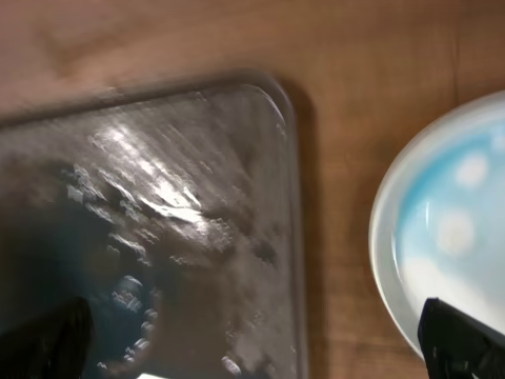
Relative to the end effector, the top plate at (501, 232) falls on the right.
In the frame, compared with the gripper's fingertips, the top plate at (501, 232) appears higher.
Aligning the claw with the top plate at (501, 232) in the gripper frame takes 15.8 cm right and 4.5 cm down.
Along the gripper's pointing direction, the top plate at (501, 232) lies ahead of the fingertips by 11.6 cm.
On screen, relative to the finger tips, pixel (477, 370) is lower.
